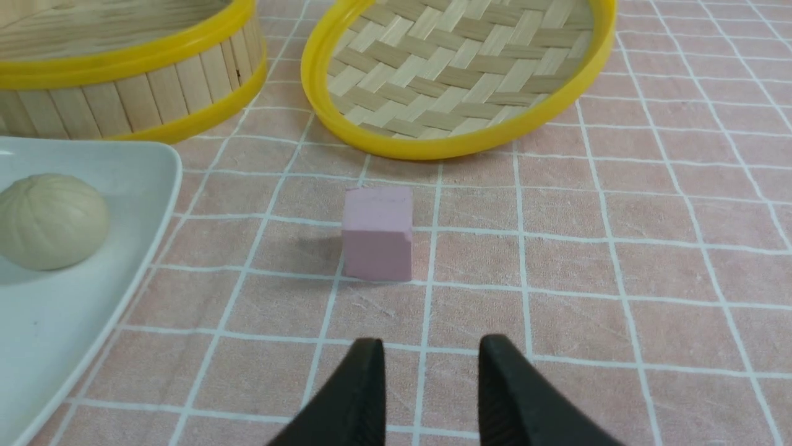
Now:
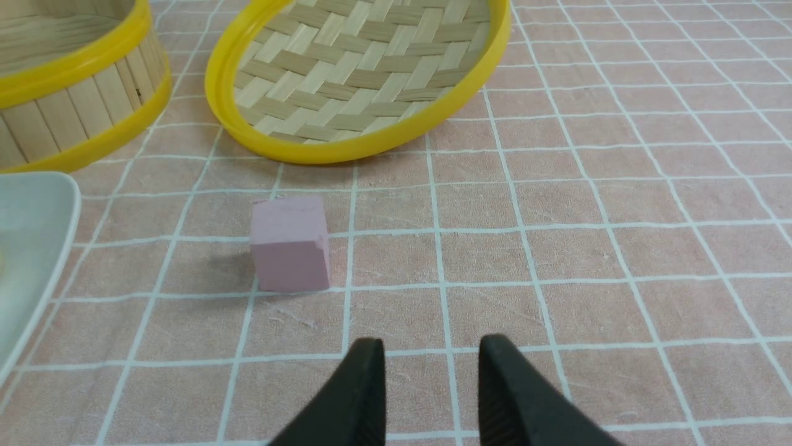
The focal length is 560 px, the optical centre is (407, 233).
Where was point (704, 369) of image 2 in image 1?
out of view
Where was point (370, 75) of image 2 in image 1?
[462, 73]
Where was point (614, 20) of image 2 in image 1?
[716, 34]
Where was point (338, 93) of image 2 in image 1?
[429, 89]
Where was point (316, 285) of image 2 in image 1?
[399, 276]
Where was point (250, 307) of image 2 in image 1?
[334, 291]
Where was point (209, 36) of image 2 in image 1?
[303, 23]
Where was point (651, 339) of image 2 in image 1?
[743, 368]
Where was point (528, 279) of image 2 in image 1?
[615, 292]
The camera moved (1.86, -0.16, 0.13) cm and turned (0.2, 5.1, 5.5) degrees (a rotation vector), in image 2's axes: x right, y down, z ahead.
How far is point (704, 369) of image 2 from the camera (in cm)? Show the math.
Same point in image 1: out of view, so can't triangulate
Depth by eye ≈ 24.8 cm
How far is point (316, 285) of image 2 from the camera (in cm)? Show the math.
Same point in image 1: (399, 276)
Lens distortion: small
With the camera's turn undone = (399, 276) rotated by (-0.2, -5.1, -5.5) degrees = (353, 281)
Parallax in x = 353 − 316 = 37 px
Pixels from centre = 353 − 407 = -54 px
Depth = (focal length × move right − pixels from centre × move ahead) ÷ parallax = (560 × 1.86 − (-54) × 0.13) ÷ 37 = (1041.6 − (-7.02)) ÷ 37 = 1048.62 ÷ 37 = 28.3 cm
